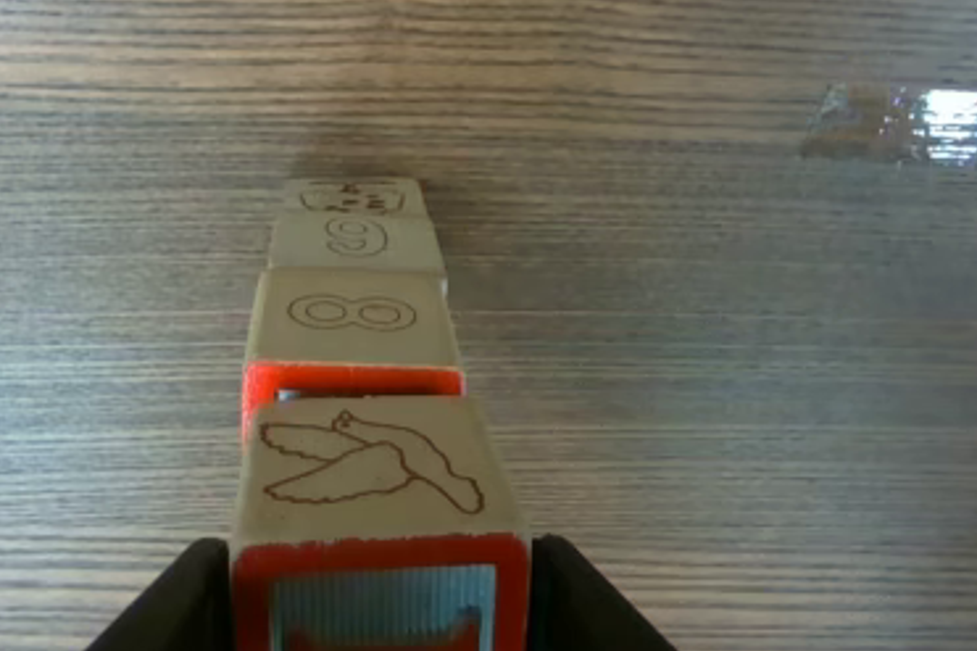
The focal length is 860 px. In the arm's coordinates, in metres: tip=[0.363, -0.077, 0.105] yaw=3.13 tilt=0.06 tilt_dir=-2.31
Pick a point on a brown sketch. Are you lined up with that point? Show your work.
Brown sketch: pixel (375, 457)
Going straight down, the gripper lands at: (377, 581)
Error right in the picture ≈ 0.000 m
Error up in the picture ≈ 0.013 m
Picture right, in the arm's axes = (cos(yaw), sin(yaw)) = (cos(3.13), sin(3.13)) = (-1.000, 0.012)
Picture up, in the arm's axes = (-sin(yaw), cos(yaw)) = (-0.012, -1.000)
Move = error right × picture right + error up × picture up = 0.000 × (-1.000, 0.012) + 0.013 × (-0.012, -1.000) = (0.000, -0.013) m
Target = tip + move = (0.363, -0.077) + (0.000, -0.013) = (0.363, -0.090) m
Length of the move = √(0.000² + (-0.013)²) = 0.013 m
Lined up (within 0.02 m)? 0.013 < 0.02, so yes
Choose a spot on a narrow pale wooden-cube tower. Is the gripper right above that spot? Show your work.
Narrow pale wooden-cube tower: pixel (380, 544)
Going straight down, the gripper lands at: (377, 581)
Error right in the picture ≈ 0.000 m
Error up in the picture ≈ 0.012 m
Picture right, in the arm's axes = (cos(yaw), sin(yaw)) = (cos(3.13), sin(3.13)) = (-1.000, 0.012)
Picture up, in the arm's axes = (-sin(yaw), cos(yaw)) = (-0.012, -1.000)
Move = error right × picture right + error up × picture up = 0.000 × (-1.000, 0.012) + 0.012 × (-0.012, -1.000) = (0.000, -0.012) m
Target = tip + move = (0.363, -0.077) + (0.000, -0.012) = (0.363, -0.089) m
Length of the move = √(0.000² + (-0.012)²) = 0.012 m
Lined up (within 0.02 m)? 0.012 < 0.02, so yes
